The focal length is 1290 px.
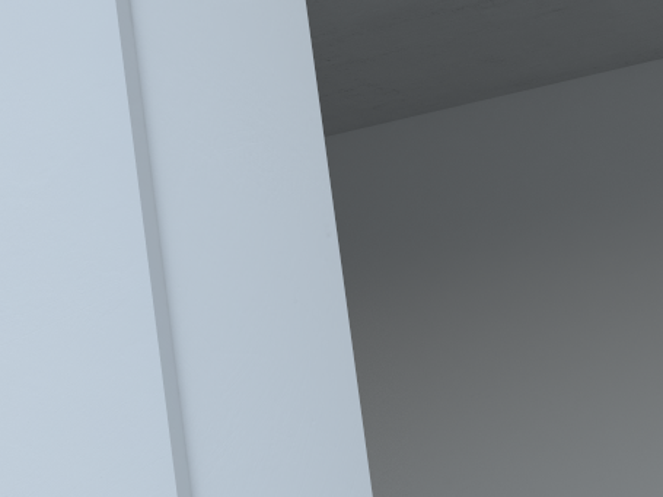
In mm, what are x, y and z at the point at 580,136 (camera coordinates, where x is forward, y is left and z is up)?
(6935, -1342, 608)

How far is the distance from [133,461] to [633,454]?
5.55 meters

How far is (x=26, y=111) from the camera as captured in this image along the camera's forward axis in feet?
5.17

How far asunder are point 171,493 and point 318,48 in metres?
4.71

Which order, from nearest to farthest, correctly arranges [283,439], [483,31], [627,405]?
[283,439] → [483,31] → [627,405]

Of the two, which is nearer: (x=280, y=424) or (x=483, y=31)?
(x=280, y=424)

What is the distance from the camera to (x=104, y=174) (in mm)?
1521

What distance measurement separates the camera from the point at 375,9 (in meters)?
5.57

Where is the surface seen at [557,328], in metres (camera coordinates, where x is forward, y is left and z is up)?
(6.89, -1.22, -0.43)

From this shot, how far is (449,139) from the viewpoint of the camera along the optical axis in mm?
7268

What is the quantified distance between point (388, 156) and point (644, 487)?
7.72 ft

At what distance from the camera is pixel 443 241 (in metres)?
7.23

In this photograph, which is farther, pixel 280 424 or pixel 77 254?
pixel 77 254

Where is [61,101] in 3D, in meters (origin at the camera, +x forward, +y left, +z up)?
(1.56, 0.31, 0.17)

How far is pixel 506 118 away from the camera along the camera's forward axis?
7.13 m

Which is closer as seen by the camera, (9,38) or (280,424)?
(280,424)

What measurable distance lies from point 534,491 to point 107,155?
569cm

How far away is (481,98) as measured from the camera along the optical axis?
7163mm

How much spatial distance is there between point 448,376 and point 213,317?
6.10m

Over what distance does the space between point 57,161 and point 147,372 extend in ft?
0.90

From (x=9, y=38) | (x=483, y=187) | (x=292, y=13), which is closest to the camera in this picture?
(x=292, y=13)

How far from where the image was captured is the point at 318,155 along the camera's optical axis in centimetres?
138

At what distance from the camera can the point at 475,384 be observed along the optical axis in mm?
7065
